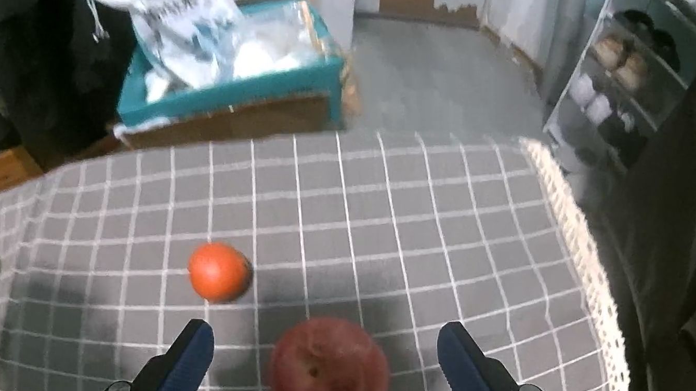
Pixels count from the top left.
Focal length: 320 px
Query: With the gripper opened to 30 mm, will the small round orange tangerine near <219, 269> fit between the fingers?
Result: nope
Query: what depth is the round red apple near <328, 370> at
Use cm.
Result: I'd estimate 16.7 cm.
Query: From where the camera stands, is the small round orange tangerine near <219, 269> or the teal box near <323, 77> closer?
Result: I'd say the small round orange tangerine.
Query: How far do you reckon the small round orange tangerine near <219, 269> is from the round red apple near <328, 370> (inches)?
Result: About 4.1 in, straight-line.
